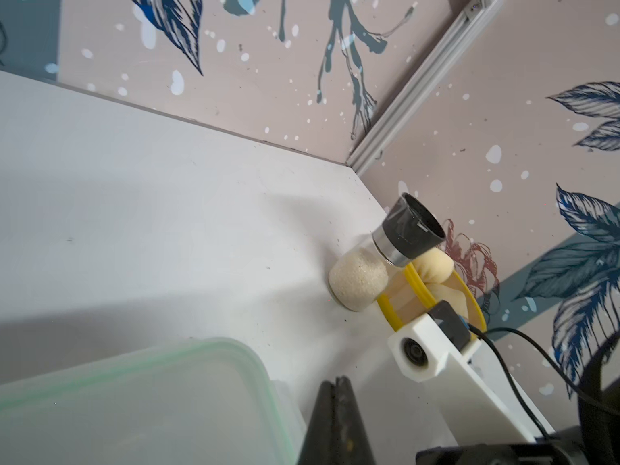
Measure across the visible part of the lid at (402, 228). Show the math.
True size ≈ 5.1 cm
Opposite edges: (387, 214), (425, 251)
Size in pixels = √((425 - 387)² + (251 - 214)²) = 53 px
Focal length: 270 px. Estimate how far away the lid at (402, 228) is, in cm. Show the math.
Depth = focal length · true size / size in pixels = 270 · 5.1 / 53 = 26.0 cm
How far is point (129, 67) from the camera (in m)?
0.323
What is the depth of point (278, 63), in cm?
43.9
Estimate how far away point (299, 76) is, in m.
0.480
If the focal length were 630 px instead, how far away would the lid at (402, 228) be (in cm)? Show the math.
Depth = focal length · true size / size in pixels = 630 · 5.1 / 53 = 60.6 cm
